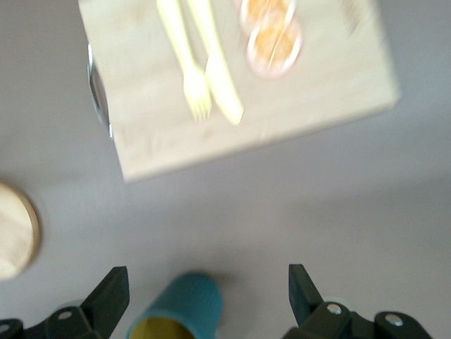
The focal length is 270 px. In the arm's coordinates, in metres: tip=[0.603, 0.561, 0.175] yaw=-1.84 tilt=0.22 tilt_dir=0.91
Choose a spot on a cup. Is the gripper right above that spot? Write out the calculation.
Cup: at (187, 310)
Going straight down, the gripper lands at: (246, 214)
Gap right in the image ≈ -0.049 m
Gap up in the image ≈ -0.081 m
Image right, in the arm's axes = (cos(yaw), sin(yaw)) = (cos(-1.84), sin(-1.84)) = (-0.266, -0.964)
Image up, in the arm's axes = (-sin(yaw), cos(yaw)) = (0.964, -0.266)
Move = gap right × image right + gap up × image up = -0.049 × (-0.266, -0.964) + (-0.081) × (0.964, -0.266) = (-0.065, 0.069) m
Target = tip + move = (0.603, 0.561) + (-0.065, 0.069) = (0.538, 0.630) m
Distance to move = √((-0.065)² + 0.069²) = 0.095 m
Lined up (within 0.02 m)? 0.095 ≥ 0.02, so no
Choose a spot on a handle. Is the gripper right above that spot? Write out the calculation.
Handle: at (170, 10)
Going straight down, the gripper lands at: (246, 214)
Gap right in the image ≈ -0.080 m
Gap up in the image ≈ 0.236 m
Image right, in the arm's axes = (cos(yaw), sin(yaw)) = (cos(-1.84), sin(-1.84)) = (-0.266, -0.964)
Image up, in the arm's axes = (-sin(yaw), cos(yaw)) = (0.964, -0.266)
Move = gap right × image right + gap up × image up = -0.080 × (-0.266, -0.964) + 0.236 × (0.964, -0.266) = (0.249, 0.014) m
Target = tip + move = (0.603, 0.561) + (0.249, 0.014) = (0.852, 0.575) m
Distance to move = √(0.249² + 0.014²) = 0.249 m
Lined up (within 0.02 m)? 0.249 ≥ 0.02, so no
